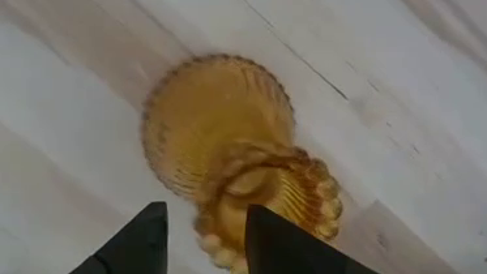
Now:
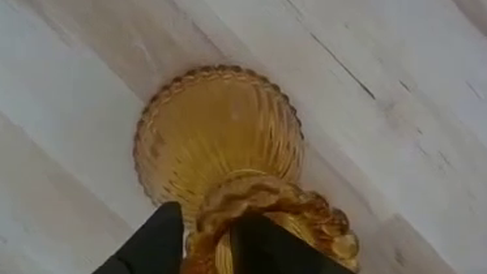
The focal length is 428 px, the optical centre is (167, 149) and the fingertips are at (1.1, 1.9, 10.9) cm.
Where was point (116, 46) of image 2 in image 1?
[112, 65]
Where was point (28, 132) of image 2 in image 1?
[35, 145]
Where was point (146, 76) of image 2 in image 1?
[140, 89]
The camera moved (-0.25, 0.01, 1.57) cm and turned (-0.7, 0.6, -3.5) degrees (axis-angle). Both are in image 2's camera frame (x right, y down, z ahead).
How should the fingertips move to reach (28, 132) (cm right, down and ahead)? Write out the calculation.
In image 1: (35, 145)
Lens distortion: small
With the camera's turn undone = (35, 145) rotated by (0.7, -0.6, 3.5) degrees = (31, 132)
Disparity in x = 31 − 28 = 3 px, too small to triangulate
Depth ≈ 13.2 cm
Right of the camera = (x − centre x) × depth / focal length = (28 − 167) × 13.2 / 428 = -4.3 cm
Down from the camera = (y − centre y) × depth / focal length = (132 − 149) × 13.2 / 428 = -0.5 cm
Offset = (right, down, depth) − fingertips = (-4.3, -0.5, 13.2) − (1.1, 1.9, 10.9) = (-5.4, -2.4, 2.3) cm
Between the fingers? no
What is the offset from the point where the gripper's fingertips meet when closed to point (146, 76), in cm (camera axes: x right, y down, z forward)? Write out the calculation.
In image 1: (140, 89)
Lens distortion: small
With the camera's turn undone = (140, 89) rotated by (0.7, -0.6, 3.5) degrees = (139, 82)
Disparity in x = 139 − 146 = -7 px, too small to triangulate
Depth ≈ 12.7 cm
Right of the camera = (x − centre x) × depth / focal length = (146 − 167) × 12.7 / 428 = -0.6 cm
Down from the camera = (y − centre y) × depth / focal length = (76 − 149) × 12.7 / 428 = -2.2 cm
Offset = (right, down, depth) − fingertips = (-0.6, -2.2, 12.7) − (1.1, 1.9, 10.9) = (-1.7, -4.1, 1.8) cm
Between the fingers? no
